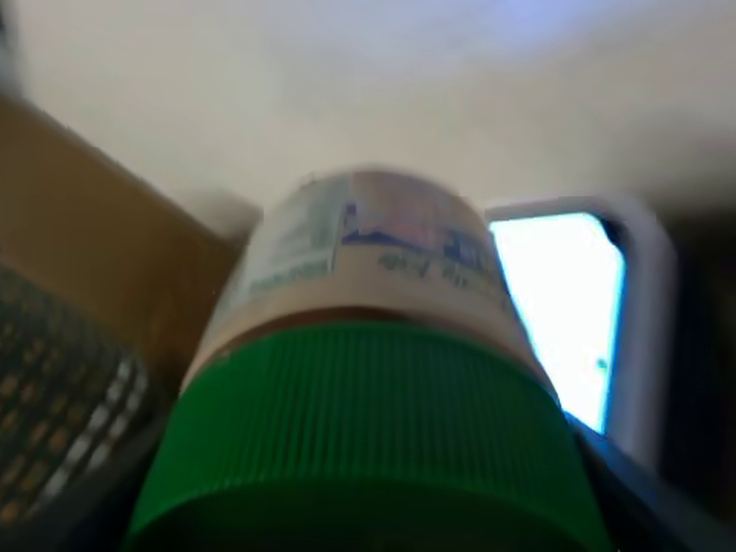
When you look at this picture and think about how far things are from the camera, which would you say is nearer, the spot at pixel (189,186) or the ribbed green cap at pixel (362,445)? the ribbed green cap at pixel (362,445)
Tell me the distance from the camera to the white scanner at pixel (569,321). 15.9 cm
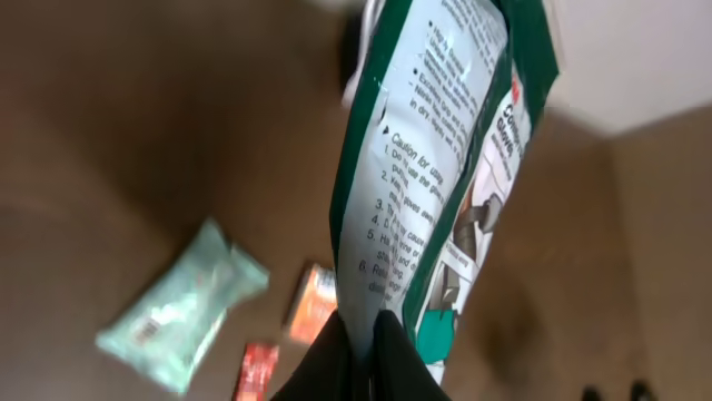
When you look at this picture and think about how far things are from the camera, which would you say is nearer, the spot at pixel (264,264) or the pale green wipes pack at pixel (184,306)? the pale green wipes pack at pixel (184,306)
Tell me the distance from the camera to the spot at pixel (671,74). 71.3 cm
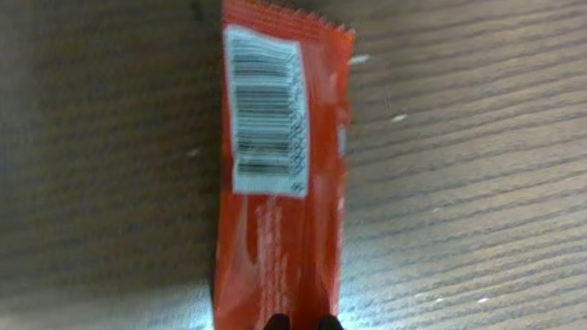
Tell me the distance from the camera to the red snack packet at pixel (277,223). 9.9 cm
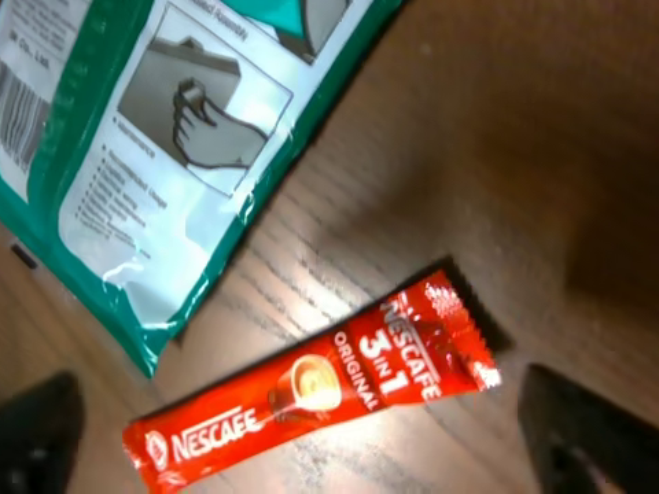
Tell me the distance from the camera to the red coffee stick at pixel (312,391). 13.9 cm
